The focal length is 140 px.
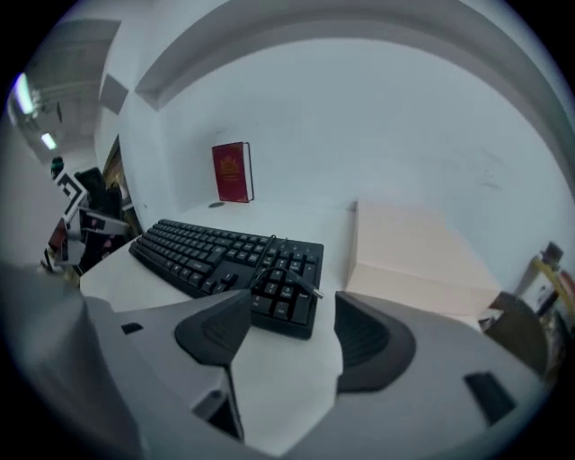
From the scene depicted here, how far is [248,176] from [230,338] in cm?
48.8

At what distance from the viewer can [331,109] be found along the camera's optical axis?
1.009 feet

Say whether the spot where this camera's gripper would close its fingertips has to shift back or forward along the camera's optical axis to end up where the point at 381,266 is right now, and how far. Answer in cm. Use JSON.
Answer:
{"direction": "forward", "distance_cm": 2.6}

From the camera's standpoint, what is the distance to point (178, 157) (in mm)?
571

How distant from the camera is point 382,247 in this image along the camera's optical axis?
0.16 m

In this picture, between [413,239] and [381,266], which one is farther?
[413,239]

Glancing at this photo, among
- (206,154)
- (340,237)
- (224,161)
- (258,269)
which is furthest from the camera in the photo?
(206,154)

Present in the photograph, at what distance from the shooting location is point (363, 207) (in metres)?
0.29

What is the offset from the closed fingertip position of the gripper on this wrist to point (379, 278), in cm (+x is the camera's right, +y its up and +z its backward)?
(11.1, -0.8, -3.0)

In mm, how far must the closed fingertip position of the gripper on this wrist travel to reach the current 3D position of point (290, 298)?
42

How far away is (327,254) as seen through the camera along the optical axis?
25.2 cm

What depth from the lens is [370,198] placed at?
392 millimetres

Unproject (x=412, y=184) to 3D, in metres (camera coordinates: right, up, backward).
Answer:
(0.374, 0.130, -0.322)

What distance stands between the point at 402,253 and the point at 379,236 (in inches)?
1.73

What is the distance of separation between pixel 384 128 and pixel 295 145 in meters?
0.27

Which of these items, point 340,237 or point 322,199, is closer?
point 340,237

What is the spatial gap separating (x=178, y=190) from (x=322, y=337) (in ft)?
3.26

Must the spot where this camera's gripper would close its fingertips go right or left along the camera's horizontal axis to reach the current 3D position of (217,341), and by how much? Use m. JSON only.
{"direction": "left", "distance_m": 0.033}

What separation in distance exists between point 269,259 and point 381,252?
0.15 m

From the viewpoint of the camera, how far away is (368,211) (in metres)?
0.27

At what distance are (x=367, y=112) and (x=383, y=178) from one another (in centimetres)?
19.6

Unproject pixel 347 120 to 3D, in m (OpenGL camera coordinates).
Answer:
(0.161, 0.301, -0.311)

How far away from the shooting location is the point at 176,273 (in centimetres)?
15.7

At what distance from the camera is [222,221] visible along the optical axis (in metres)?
0.38

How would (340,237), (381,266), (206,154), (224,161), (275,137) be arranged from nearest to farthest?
(381,266)
(340,237)
(275,137)
(224,161)
(206,154)

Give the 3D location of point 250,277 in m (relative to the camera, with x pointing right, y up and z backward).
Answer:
(-0.052, -0.065, -0.166)
